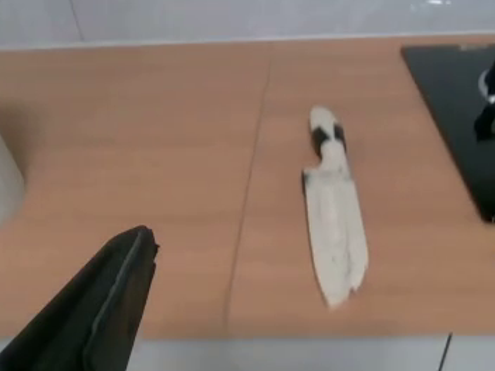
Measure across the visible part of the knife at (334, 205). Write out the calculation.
Real span ~ 3.9 cm
Opposite edges: (307, 209), (357, 202)
Apparent span = sqrt((357 - 307)**2 + (209 - 202)**2) = 50 px
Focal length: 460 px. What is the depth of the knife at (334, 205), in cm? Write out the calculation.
Distance from the camera = focal length * real span / apparent span = 460 * 3.9 / 50 = 35.9 cm
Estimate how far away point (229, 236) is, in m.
0.34
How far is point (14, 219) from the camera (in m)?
0.36
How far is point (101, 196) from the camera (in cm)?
37.9
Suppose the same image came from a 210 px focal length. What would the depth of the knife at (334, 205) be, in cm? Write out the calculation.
Distance from the camera = focal length * real span / apparent span = 210 * 3.9 / 50 = 16.4 cm
